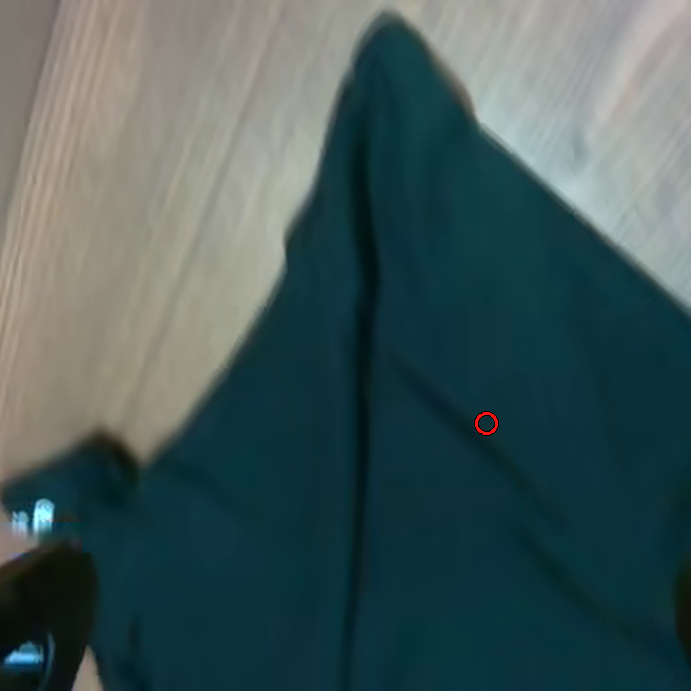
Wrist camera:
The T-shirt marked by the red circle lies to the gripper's right.
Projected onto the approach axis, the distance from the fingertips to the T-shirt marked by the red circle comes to 256 millimetres.
